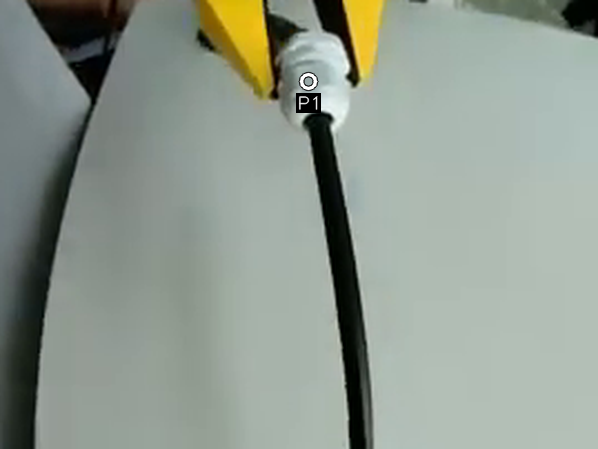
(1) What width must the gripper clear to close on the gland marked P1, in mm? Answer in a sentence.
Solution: The breadth of the gland marked P1 is about 19 millimetres.
